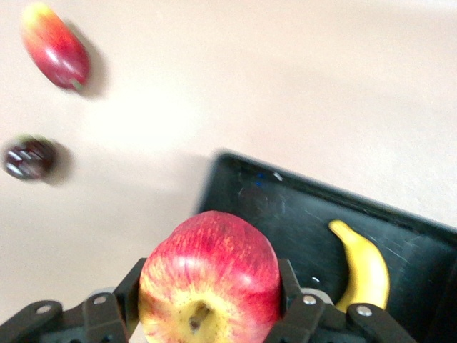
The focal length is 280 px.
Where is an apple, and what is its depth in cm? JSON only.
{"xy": [210, 289], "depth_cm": 11.3}
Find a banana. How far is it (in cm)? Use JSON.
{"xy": [368, 285], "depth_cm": 31.1}
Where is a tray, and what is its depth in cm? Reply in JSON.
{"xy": [290, 206], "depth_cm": 35.8}
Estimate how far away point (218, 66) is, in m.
0.371
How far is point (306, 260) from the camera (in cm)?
35.6
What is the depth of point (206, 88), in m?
0.373
